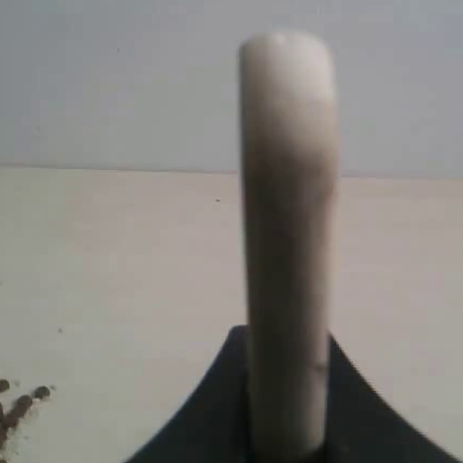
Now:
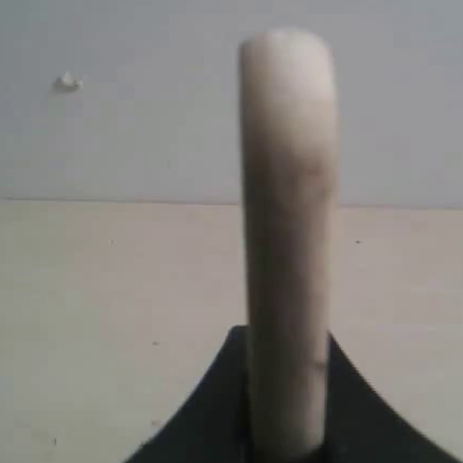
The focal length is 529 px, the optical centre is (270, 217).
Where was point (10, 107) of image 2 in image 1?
out of view
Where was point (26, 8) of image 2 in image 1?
out of view
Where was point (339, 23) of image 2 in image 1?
out of view
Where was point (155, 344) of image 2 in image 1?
[0, 286]
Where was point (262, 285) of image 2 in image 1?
on the gripper
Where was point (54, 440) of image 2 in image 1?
out of view
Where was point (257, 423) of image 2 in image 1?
on the gripper
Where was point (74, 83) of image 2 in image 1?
out of view
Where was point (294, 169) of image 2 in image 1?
moved
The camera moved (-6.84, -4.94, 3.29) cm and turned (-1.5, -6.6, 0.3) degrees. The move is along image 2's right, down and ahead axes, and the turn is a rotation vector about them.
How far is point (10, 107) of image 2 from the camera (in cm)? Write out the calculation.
Same point in image 1: out of view, so can't triangulate
Depth ~ 51.7 cm
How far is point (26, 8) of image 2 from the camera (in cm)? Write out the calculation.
Same point in image 1: out of view, so can't triangulate
Depth ~ 46.3 cm
